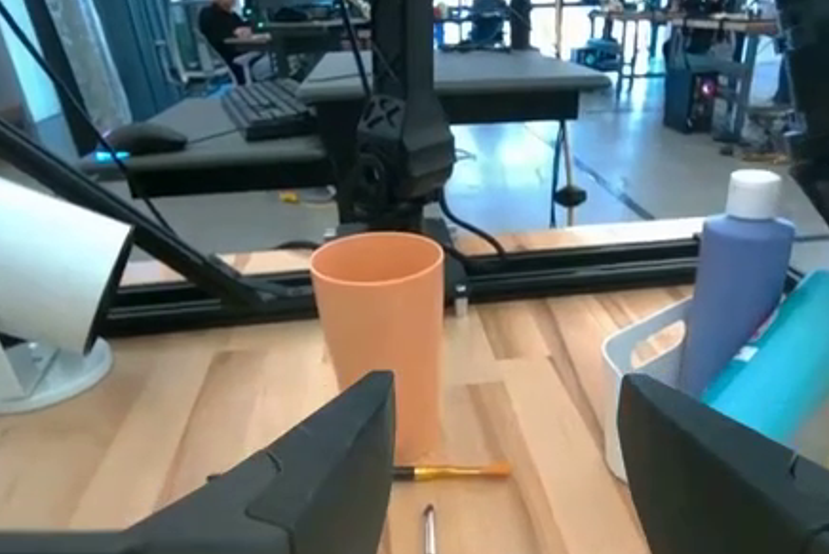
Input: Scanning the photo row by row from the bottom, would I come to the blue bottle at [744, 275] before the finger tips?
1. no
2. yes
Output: 1. no
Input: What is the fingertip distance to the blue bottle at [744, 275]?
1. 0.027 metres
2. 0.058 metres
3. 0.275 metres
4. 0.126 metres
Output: 3. 0.275 metres
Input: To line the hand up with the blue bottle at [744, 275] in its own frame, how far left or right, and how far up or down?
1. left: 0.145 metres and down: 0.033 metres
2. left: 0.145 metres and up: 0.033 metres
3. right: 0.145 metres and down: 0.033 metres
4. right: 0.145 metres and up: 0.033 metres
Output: 3. right: 0.145 metres and down: 0.033 metres
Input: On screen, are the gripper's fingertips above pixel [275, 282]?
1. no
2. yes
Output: 1. no
